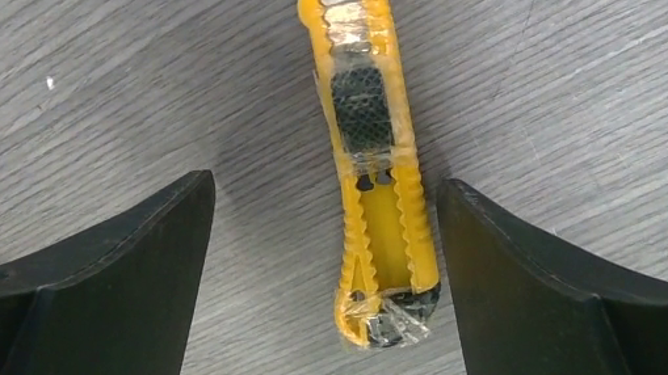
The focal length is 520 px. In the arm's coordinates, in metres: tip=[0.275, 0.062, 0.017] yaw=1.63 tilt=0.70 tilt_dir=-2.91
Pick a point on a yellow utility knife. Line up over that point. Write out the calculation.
Yellow utility knife: at (387, 295)
Going straight down, the gripper lands at: (326, 186)
Error right in the image ~ 0.019 m
Error up in the image ~ -0.026 m
Image right, in the arm's axes = (cos(yaw), sin(yaw)) = (cos(1.63), sin(1.63)) = (-0.059, 0.998)
Image up, in the arm's axes = (-sin(yaw), cos(yaw)) = (-0.998, -0.059)
Move = error right * image right + error up * image up = 0.019 * (-0.059, 0.998) + (-0.026) * (-0.998, -0.059) = (0.025, 0.020) m
Goal = tip + move = (0.275, 0.062) + (0.025, 0.020) = (0.300, 0.082) m
Distance to move = sqrt(0.025**2 + 0.020**2) = 0.032 m
Lined up before moving (within 0.02 m)? 0.032 >= 0.02, so no
